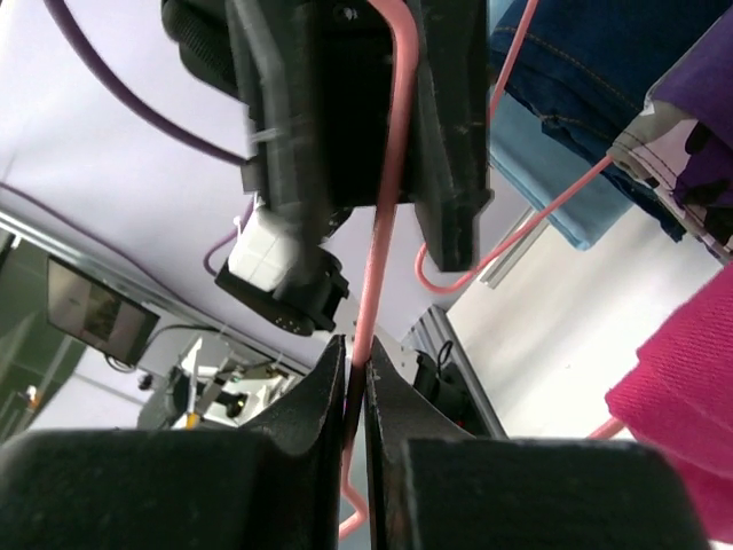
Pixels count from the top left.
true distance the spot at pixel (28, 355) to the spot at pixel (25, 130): 3.747 metres
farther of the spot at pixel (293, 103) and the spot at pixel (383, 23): the spot at pixel (383, 23)
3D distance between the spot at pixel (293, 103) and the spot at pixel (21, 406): 4.493 metres
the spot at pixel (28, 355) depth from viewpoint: 3.674 metres
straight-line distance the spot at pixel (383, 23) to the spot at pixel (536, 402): 0.584 metres
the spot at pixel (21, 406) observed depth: 3.510 metres
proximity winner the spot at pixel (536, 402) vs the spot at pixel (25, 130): the spot at pixel (536, 402)
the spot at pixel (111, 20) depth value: 0.722 metres
